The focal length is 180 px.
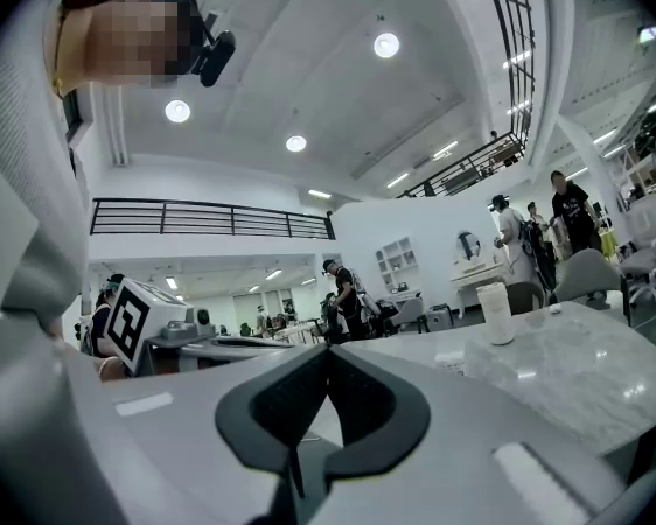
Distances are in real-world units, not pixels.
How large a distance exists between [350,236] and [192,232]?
387.1cm

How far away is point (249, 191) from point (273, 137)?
75.22 inches

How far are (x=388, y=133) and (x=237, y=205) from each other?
5.42 m

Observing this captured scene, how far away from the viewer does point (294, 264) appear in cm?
519.4

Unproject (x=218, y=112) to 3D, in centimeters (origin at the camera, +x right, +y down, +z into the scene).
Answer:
(-274.4, -373.7, 318.7)

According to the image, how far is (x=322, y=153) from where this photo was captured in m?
5.54

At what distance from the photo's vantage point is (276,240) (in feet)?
13.56

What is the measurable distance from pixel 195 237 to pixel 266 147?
3586mm

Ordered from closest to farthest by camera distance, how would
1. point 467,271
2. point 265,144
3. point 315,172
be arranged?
1. point 467,271
2. point 265,144
3. point 315,172

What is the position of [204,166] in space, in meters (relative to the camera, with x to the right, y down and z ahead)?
(-3.172, -2.463, 3.670)

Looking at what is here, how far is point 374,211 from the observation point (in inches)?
168.65

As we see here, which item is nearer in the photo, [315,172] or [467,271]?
[467,271]

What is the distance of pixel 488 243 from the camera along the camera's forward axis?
8.250ft

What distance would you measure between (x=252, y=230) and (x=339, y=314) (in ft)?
9.13

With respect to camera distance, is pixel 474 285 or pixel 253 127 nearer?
pixel 474 285

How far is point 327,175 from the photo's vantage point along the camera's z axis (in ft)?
20.54

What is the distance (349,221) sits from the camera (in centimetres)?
491.1

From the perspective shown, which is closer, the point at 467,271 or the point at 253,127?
the point at 467,271

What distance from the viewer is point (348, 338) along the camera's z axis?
346.7cm

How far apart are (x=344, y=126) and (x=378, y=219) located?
3.29 metres

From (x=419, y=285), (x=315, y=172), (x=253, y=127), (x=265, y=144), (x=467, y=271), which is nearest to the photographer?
(x=467, y=271)

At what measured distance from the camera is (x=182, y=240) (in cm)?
285.2

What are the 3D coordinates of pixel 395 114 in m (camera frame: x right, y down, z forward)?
(2.123, -4.705, 4.420)
